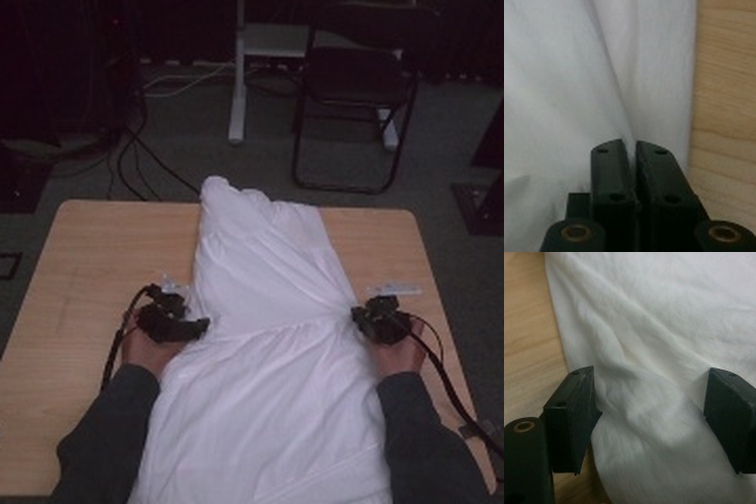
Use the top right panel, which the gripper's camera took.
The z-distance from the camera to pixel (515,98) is 12.9 centimetres.
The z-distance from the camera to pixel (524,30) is 15.0 centimetres.
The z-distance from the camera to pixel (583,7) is 15.3 centimetres.
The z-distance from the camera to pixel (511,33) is 14.9 centimetres.
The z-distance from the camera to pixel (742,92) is 14.1 centimetres.
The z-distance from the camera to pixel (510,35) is 14.9 centimetres.
